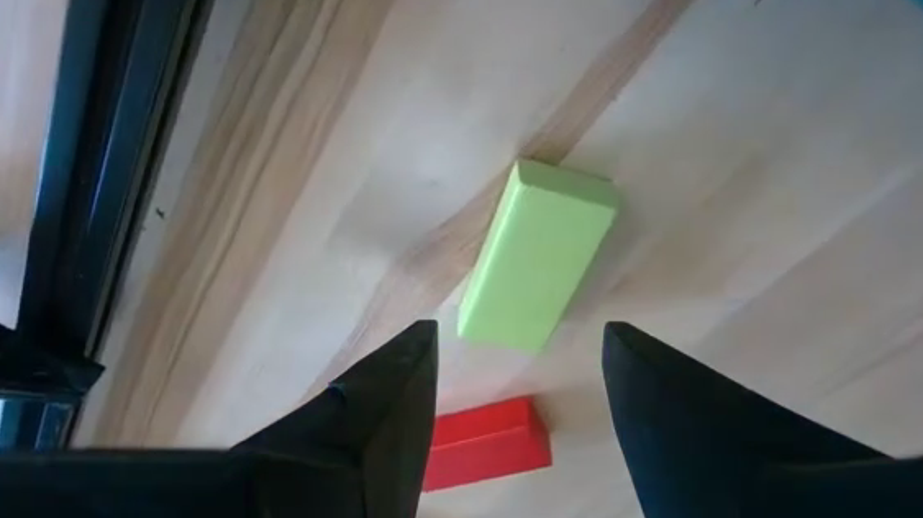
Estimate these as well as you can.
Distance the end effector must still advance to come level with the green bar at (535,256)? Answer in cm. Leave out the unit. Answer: 4.7
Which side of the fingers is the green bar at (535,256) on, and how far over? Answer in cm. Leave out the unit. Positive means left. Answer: -0.5
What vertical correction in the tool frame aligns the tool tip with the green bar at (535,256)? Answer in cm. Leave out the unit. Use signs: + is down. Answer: -0.3
